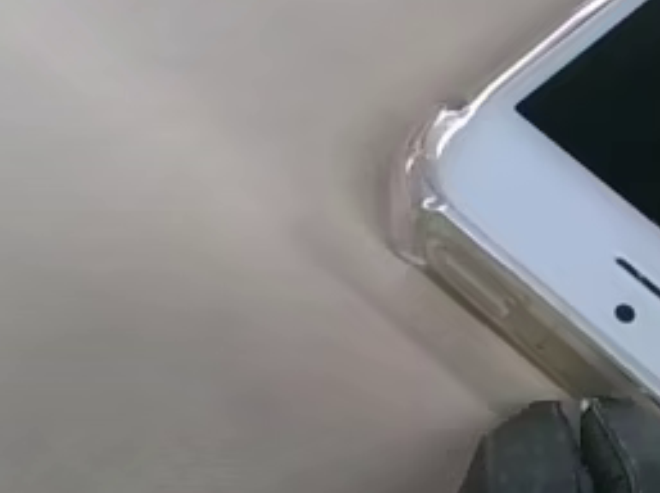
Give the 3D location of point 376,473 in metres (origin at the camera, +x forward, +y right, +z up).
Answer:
(0.101, 0.005, -0.023)

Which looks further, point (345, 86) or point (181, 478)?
point (345, 86)

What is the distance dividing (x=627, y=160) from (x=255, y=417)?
49 mm

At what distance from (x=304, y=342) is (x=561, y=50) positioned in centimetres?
4.5

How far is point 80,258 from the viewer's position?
11.0 cm

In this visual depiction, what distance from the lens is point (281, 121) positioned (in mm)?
121

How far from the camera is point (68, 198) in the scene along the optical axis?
0.113 meters

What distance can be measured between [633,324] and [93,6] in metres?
0.072

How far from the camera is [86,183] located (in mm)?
114

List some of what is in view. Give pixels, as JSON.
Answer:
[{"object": "clear plastic phone case", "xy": [437, 216]}]

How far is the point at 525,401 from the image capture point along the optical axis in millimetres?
106

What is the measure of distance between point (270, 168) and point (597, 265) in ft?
0.125

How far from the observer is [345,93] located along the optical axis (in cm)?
12.4

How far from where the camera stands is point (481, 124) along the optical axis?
0.113m

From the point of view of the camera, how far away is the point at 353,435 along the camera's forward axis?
0.338 feet

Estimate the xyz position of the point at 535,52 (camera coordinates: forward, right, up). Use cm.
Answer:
(11.8, 2.4, 2.2)
